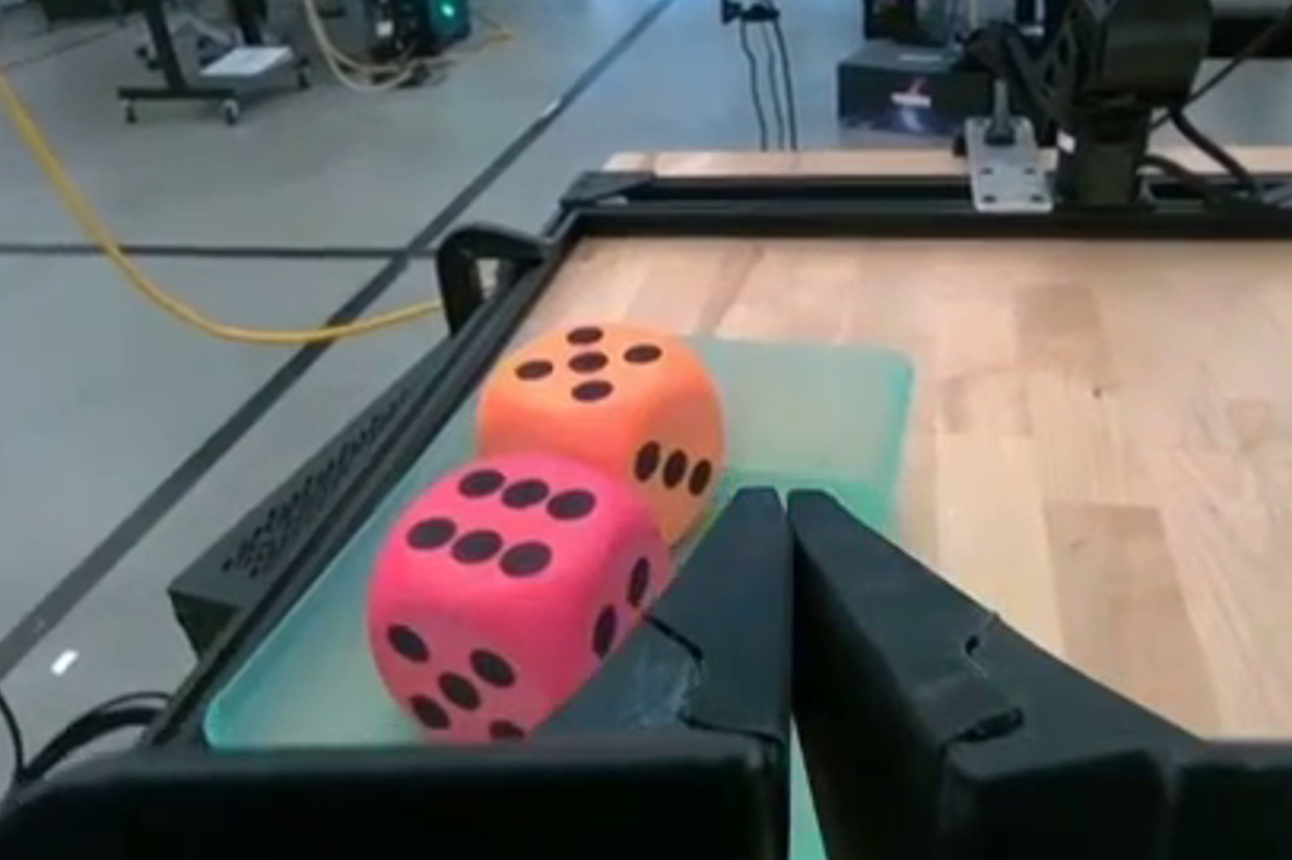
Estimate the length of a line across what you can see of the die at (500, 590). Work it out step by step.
Real span ≈ 9.8 cm
Opposite edges: (394, 696), (610, 481)
Span in pixels = √((610 - 394)² + (696 - 481)²) = 305 px
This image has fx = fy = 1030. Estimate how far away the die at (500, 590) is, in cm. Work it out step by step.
Depth = focal length · real span / span in pixels = 1030 · 9.8 / 305 = 33.1 cm
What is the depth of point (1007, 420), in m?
0.503
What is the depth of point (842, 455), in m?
0.461
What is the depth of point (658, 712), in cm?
6.2
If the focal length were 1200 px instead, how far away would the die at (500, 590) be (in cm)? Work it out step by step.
Depth = focal length · real span / span in pixels = 1200 · 9.8 / 305 = 38.6 cm
